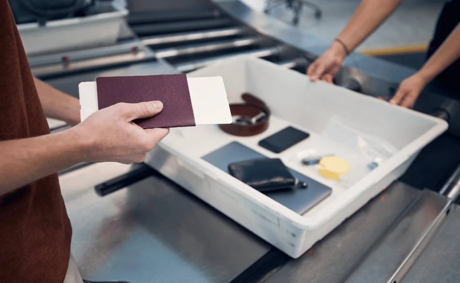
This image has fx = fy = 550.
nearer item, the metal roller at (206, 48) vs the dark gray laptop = the dark gray laptop
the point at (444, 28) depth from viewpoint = 133.0 centimetres
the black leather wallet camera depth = 96.3 centimetres
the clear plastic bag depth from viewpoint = 114.0 centimetres
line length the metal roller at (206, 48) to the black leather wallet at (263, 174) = 72.0 centimetres
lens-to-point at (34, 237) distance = 76.2 centimetres
